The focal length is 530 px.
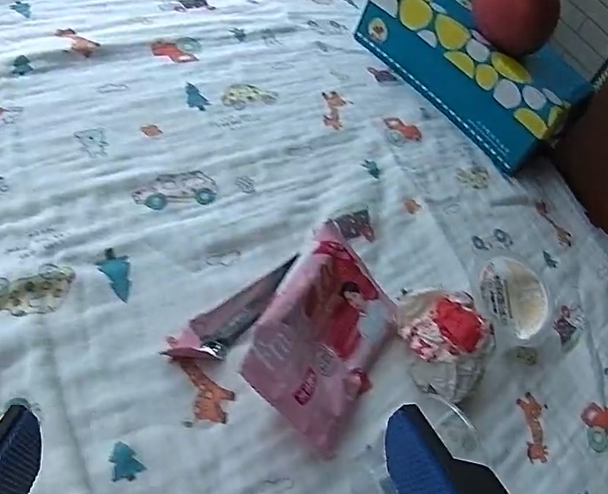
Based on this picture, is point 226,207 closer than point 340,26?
Yes

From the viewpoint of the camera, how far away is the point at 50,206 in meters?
0.272

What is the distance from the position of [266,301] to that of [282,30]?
31.6 centimetres

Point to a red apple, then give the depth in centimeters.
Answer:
(516, 8), 41.4 centimeters

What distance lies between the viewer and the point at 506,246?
40.9cm

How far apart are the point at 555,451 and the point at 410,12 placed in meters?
0.394

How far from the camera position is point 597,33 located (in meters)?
0.973

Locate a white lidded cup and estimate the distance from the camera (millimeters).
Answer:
(516,297), 329 millimeters

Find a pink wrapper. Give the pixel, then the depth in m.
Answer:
(319, 347), 0.260 m

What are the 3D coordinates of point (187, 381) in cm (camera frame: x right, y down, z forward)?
(-5.5, 6.5, 24.5)

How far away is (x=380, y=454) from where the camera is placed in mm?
260

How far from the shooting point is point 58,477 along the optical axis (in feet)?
0.626

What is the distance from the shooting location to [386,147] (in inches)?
16.65

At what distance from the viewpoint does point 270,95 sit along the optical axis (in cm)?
41.1

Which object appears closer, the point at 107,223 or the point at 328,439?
the point at 328,439

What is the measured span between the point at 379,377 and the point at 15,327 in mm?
195

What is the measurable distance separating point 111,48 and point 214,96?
9.2 cm

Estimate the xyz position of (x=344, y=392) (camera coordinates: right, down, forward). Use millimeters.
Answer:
(21, 70, 252)

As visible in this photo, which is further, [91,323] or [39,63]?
[39,63]

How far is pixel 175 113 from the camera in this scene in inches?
14.09
